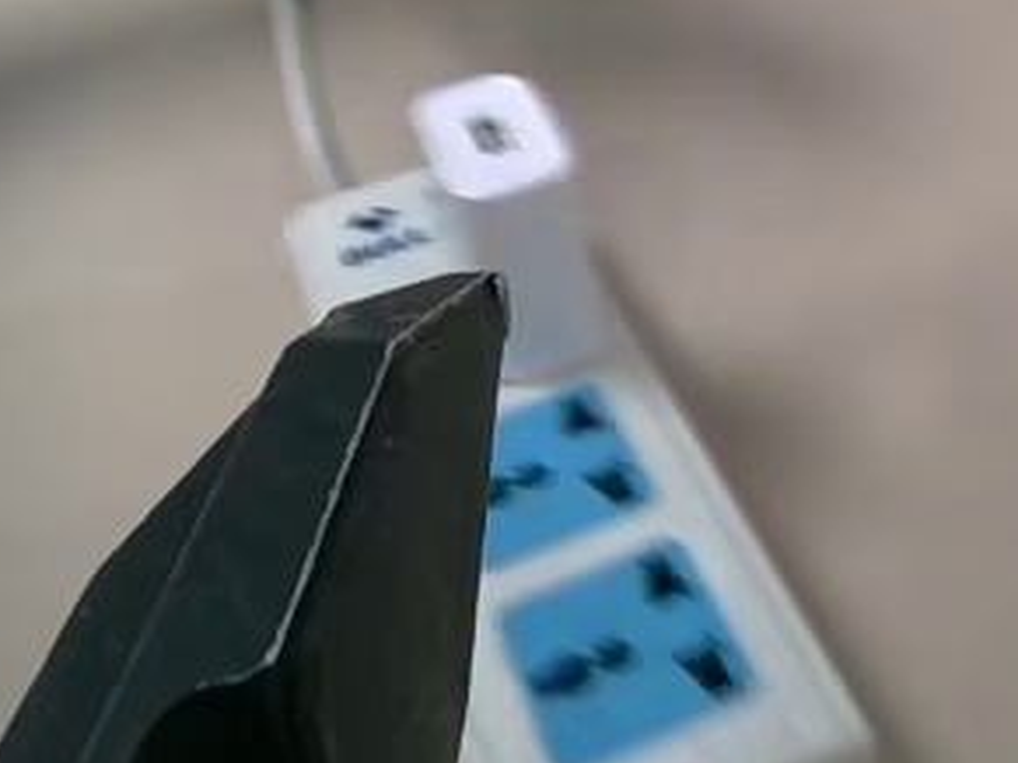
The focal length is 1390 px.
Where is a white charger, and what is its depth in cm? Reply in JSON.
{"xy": [498, 148], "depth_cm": 24.4}
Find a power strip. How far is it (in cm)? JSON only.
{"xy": [662, 715], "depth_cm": 20.2}
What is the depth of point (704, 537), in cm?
22.5
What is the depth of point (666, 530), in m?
0.23
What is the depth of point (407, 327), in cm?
8.2
